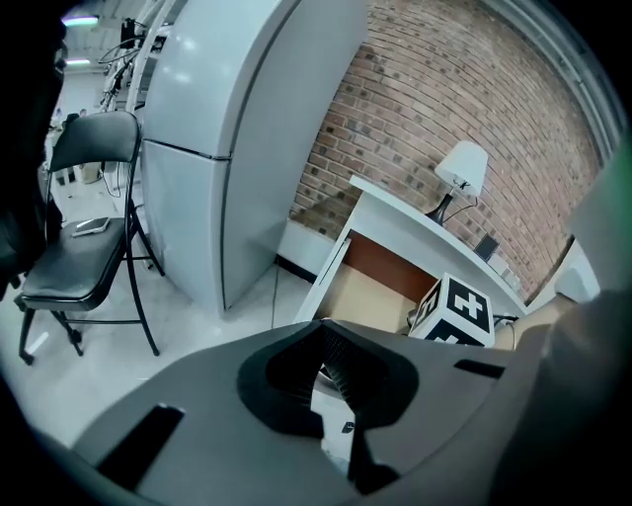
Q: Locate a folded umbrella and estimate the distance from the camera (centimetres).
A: I don't see the folded umbrella anywhere in the frame.
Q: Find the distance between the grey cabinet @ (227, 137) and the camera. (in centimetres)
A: 23.3 centimetres
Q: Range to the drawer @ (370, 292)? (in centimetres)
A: 38.3 centimetres
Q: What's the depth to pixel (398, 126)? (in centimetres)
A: 53.5 centimetres
